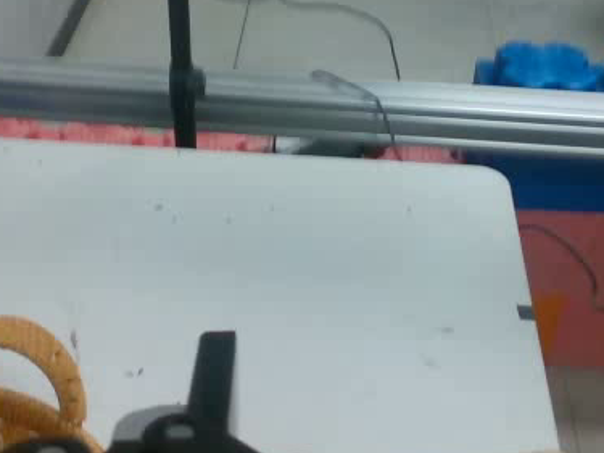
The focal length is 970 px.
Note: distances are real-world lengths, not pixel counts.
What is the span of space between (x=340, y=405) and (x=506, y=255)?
0.759ft

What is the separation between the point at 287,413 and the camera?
71.9 centimetres

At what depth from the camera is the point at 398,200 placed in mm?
921

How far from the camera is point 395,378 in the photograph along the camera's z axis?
748 millimetres

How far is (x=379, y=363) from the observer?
0.759 m

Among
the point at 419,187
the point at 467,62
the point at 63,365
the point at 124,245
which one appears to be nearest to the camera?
the point at 63,365

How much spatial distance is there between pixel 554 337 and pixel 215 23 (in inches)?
66.63

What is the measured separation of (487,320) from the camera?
800 millimetres

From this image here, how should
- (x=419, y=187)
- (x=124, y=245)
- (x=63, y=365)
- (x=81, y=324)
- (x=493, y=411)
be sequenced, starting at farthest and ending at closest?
1. (x=419, y=187)
2. (x=124, y=245)
3. (x=81, y=324)
4. (x=493, y=411)
5. (x=63, y=365)

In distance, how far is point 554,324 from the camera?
1597 mm

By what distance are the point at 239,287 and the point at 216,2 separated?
2370mm

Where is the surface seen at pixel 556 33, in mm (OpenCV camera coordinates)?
(767, -585, 2940)

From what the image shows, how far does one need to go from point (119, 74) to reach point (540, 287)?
2.591ft

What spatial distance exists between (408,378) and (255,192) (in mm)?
261

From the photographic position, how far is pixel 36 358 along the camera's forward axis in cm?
58.7

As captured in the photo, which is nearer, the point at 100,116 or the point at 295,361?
the point at 295,361

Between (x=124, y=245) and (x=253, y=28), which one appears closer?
(x=124, y=245)

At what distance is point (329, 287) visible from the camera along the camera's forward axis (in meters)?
0.825

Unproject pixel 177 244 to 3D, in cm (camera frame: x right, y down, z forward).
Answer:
(-11.0, 1.6, 86.3)

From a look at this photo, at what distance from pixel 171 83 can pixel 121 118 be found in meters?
0.098

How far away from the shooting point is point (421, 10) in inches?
119.87

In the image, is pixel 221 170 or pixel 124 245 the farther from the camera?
pixel 221 170

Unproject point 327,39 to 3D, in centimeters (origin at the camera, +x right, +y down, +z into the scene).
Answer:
(7.7, -55.8, 288.0)
